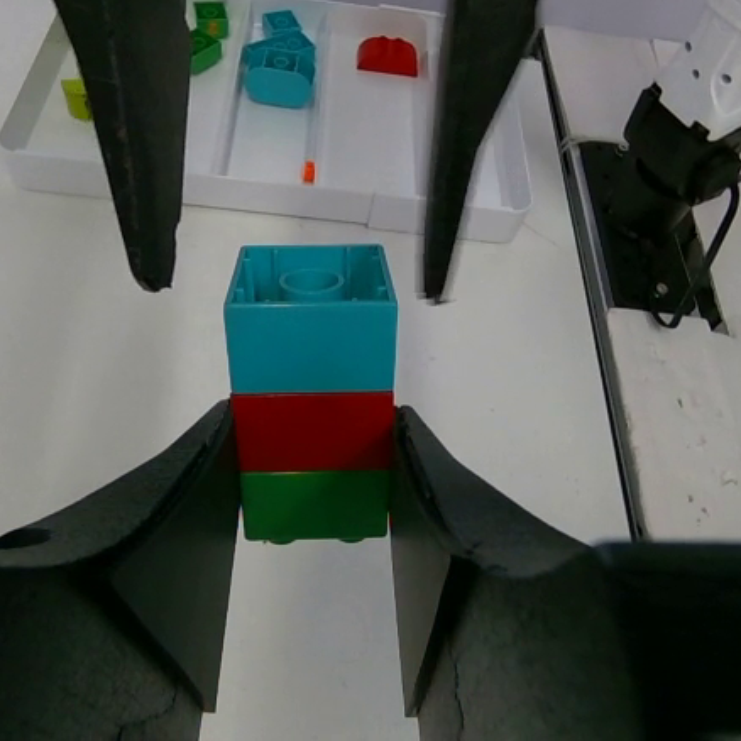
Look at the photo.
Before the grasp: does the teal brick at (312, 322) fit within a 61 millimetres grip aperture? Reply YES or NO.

YES

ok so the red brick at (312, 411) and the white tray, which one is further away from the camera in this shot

The white tray

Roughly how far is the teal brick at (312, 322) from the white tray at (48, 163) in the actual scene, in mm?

Roughly 478 millimetres

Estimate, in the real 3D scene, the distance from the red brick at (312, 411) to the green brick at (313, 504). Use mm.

Roughly 24 millimetres

